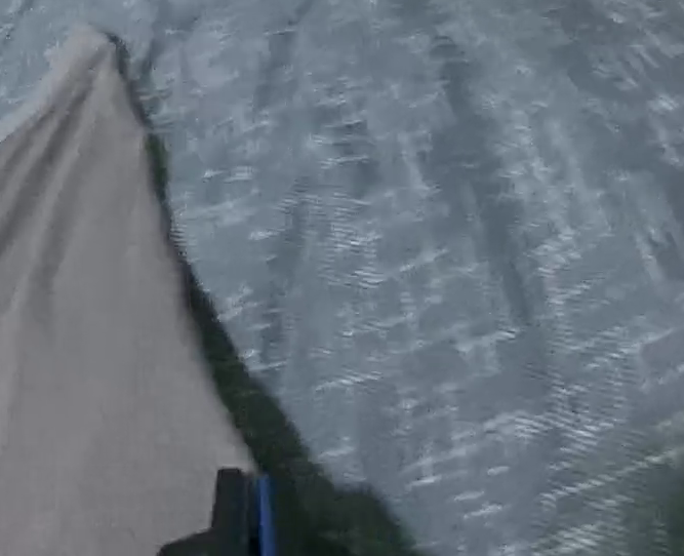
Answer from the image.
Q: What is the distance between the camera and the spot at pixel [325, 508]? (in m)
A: about 0.131 m
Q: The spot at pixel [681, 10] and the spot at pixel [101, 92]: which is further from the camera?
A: the spot at pixel [101, 92]
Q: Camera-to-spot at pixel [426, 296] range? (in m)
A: about 0.146 m
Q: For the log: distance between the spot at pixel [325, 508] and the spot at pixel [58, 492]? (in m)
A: about 0.079 m
